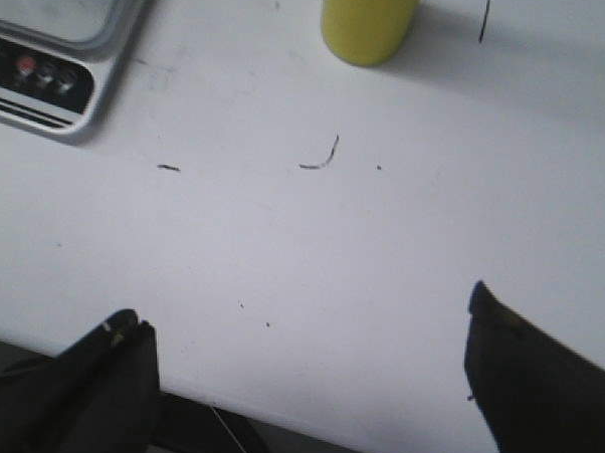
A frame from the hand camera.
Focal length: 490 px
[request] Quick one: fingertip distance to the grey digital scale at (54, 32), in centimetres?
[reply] Measured at the fingertips, my distance to the grey digital scale is 30.1 cm.
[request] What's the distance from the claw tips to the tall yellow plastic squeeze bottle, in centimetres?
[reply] The separation between the fingertips and the tall yellow plastic squeeze bottle measures 24.7 cm.
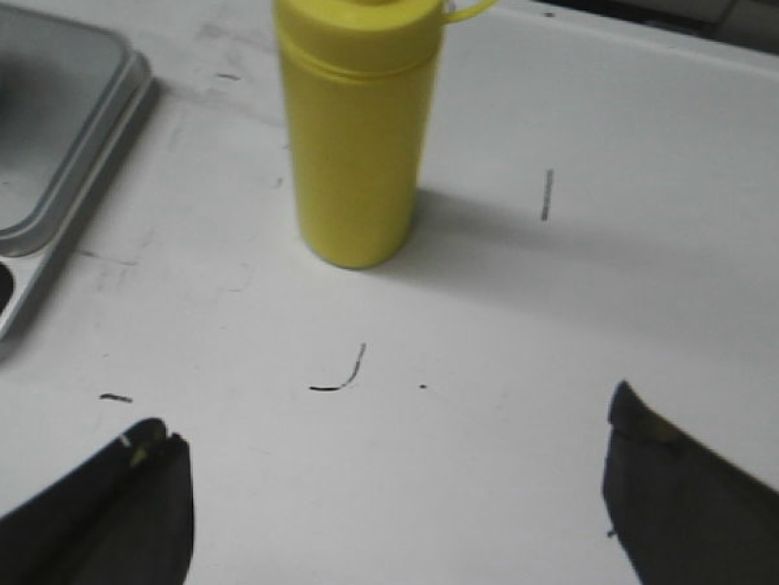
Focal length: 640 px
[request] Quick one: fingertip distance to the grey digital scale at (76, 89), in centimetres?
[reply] Measured at the fingertips, my distance to the grey digital scale is 30.8 cm.
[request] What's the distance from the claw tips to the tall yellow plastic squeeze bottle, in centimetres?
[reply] The separation between the fingertips and the tall yellow plastic squeeze bottle measures 14.7 cm.
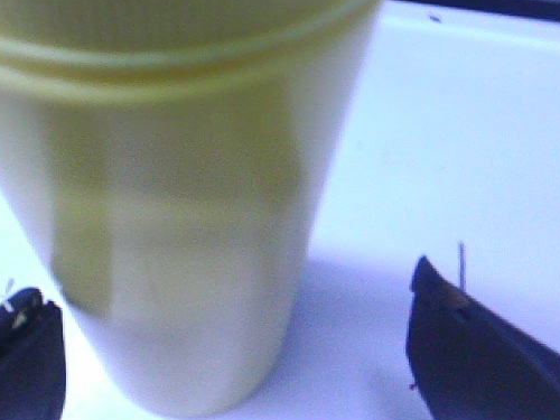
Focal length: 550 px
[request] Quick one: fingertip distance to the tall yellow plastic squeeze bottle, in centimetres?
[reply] Measured at the fingertips, my distance to the tall yellow plastic squeeze bottle is 6.9 cm.
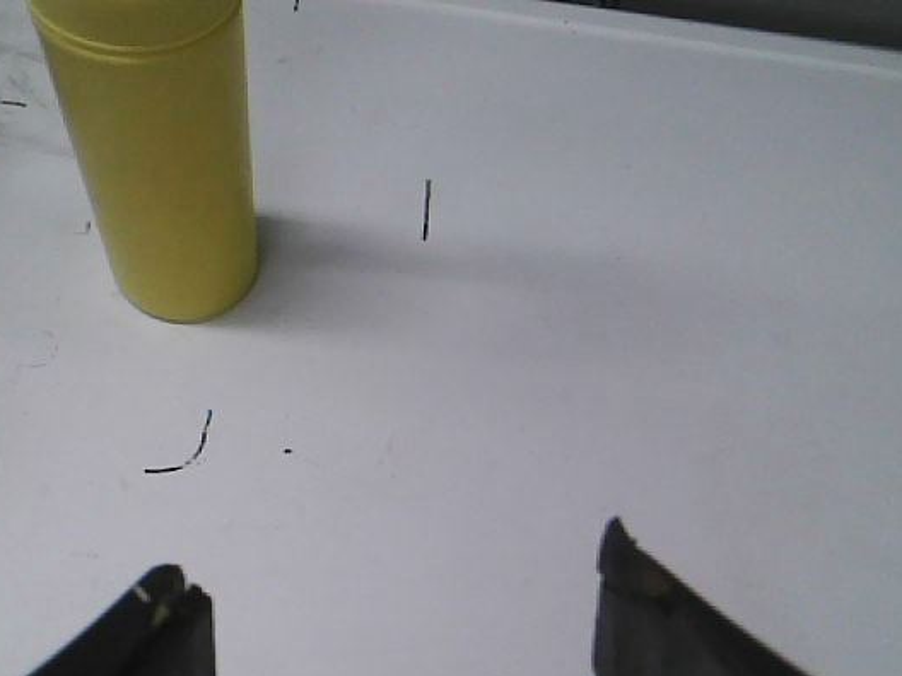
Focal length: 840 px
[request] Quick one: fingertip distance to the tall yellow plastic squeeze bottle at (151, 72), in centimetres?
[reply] Measured at the fingertips, my distance to the tall yellow plastic squeeze bottle is 19.7 cm.
